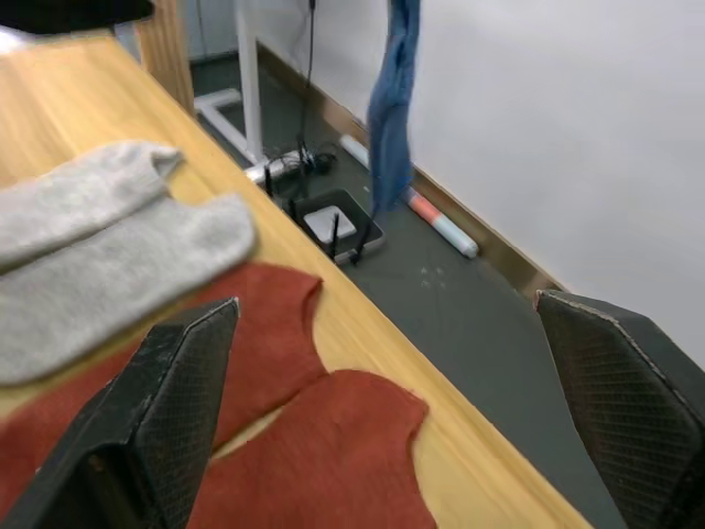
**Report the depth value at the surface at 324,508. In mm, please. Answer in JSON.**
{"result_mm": 191}

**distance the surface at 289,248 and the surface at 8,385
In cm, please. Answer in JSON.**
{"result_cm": 17.0}

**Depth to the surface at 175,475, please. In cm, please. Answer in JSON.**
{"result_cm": 6.9}

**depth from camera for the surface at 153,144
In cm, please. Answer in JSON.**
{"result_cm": 34.7}

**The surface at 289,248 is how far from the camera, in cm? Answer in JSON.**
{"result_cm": 29.6}

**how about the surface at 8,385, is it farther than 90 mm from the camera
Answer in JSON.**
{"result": true}

